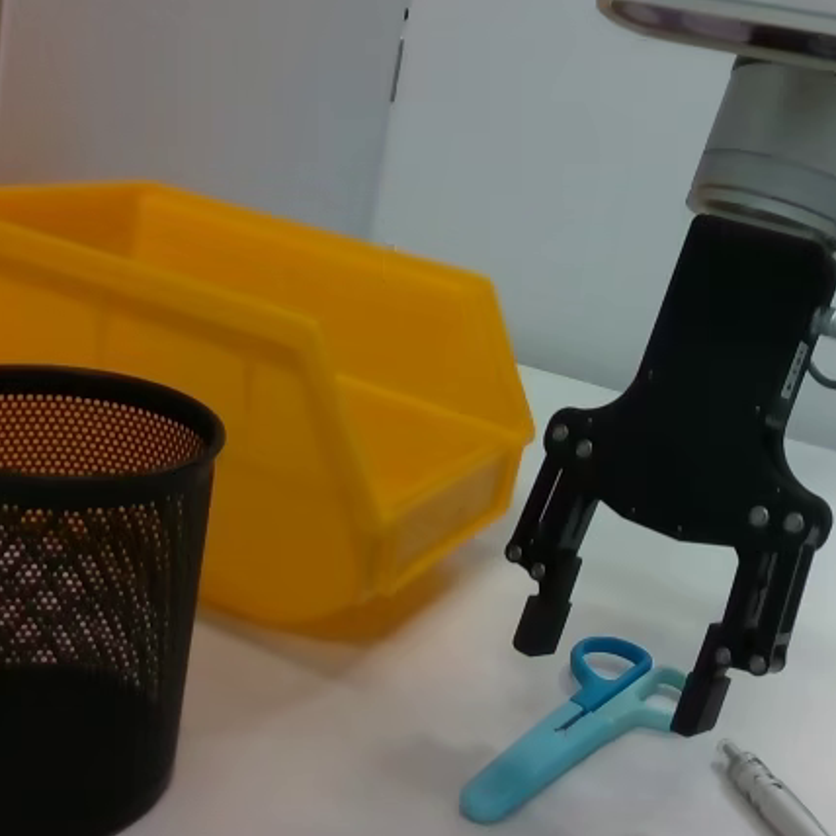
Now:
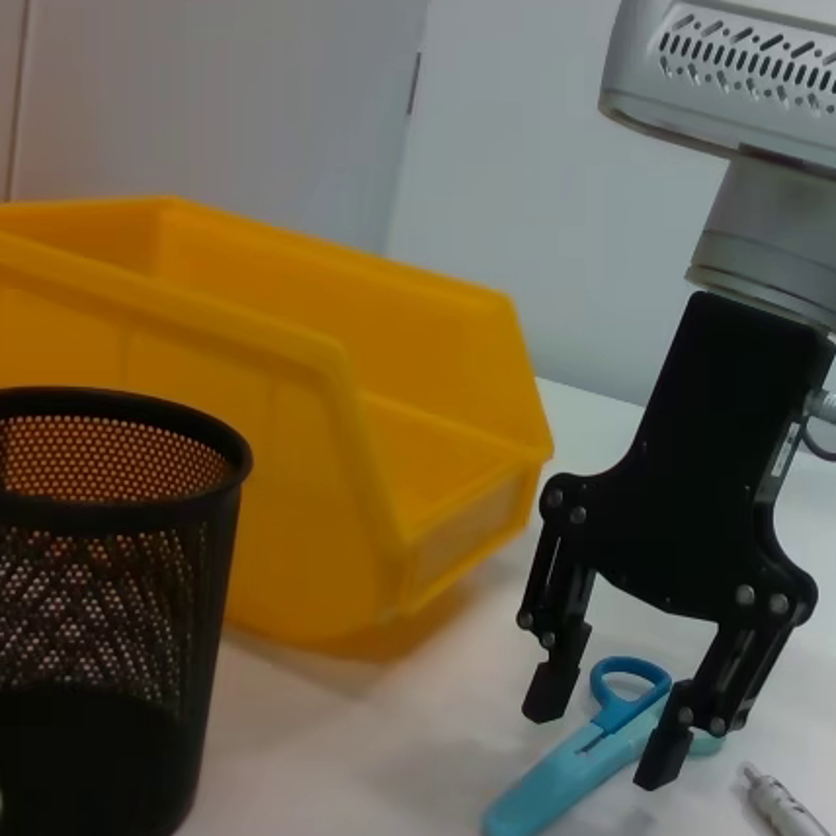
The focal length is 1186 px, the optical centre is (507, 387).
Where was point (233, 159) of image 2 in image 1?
[214, 145]
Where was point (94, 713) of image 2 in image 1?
[66, 689]
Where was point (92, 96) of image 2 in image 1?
[70, 80]
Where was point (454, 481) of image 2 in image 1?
[435, 464]
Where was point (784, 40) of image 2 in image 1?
moved
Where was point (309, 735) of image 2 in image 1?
[287, 714]
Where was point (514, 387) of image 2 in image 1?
[495, 370]
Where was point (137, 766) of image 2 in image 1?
[111, 743]
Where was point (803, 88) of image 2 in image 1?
moved
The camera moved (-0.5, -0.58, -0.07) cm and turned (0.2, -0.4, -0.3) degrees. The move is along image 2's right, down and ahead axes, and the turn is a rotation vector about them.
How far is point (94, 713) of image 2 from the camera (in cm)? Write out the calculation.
Match in image 1: (66, 689)
Lens distortion: small
With the camera's turn undone = (66, 689) rotated by (-0.2, 0.4, 0.3) degrees = (73, 690)
Shift in y = 690 - 713 = -23 px
Pixels from centre = 690 - 387 = 303 px
Depth = (focal length * move down - pixels from centre * move ahead) / shift = (1186 * (-0.58) - 303 * (-0.07)) / (-23) = (-687.88 - (-21.21)) / (-23) = -666.67 / (-23) = 29.0 cm
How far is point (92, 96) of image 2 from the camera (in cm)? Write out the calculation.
Match in image 1: (70, 80)
Lens distortion: small
With the camera's turn undone = (70, 80) rotated by (-0.2, 0.4, 0.3) degrees = (81, 83)
Shift in y = 83 - 96 = -13 px
Pixels from centre = 83 - 387 = -304 px
Depth = (focal length * move down - pixels from centre * move ahead) / shift = (1186 * (-0.58) - (-304) * (-0.07)) / (-13) = (-687.88 - 21.28) / (-13) = -709.16 / (-13) = 54.6 cm
